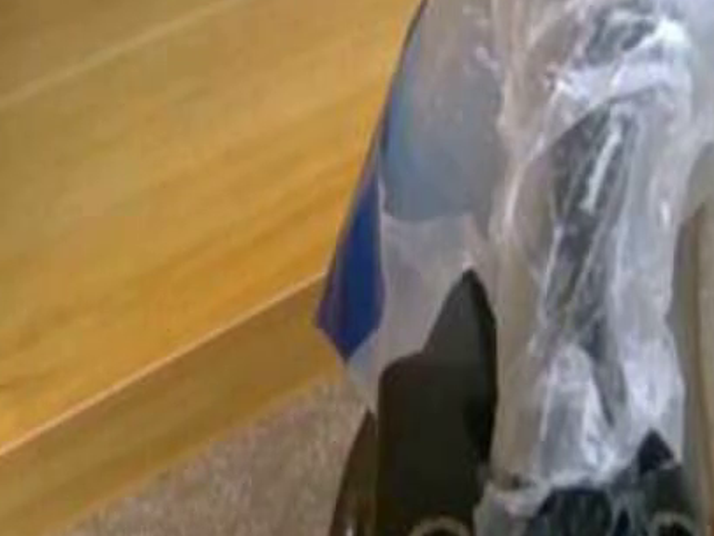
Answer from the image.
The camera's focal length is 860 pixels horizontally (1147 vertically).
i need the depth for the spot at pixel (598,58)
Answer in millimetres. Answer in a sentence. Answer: The z-distance from the camera to the spot at pixel (598,58) is 111 millimetres.
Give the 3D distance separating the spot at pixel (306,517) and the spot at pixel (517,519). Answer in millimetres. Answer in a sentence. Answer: A string stretched from the spot at pixel (306,517) to the spot at pixel (517,519) would measure 338 millimetres.
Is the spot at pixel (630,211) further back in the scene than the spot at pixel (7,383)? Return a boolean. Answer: False
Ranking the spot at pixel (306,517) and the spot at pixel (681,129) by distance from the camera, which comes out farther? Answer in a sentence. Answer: Out of the spot at pixel (306,517) and the spot at pixel (681,129), the one further from the camera is the spot at pixel (306,517).
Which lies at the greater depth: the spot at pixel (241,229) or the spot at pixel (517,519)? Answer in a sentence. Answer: Seen from the camera, of the spot at pixel (241,229) and the spot at pixel (517,519) the further one is the spot at pixel (241,229).
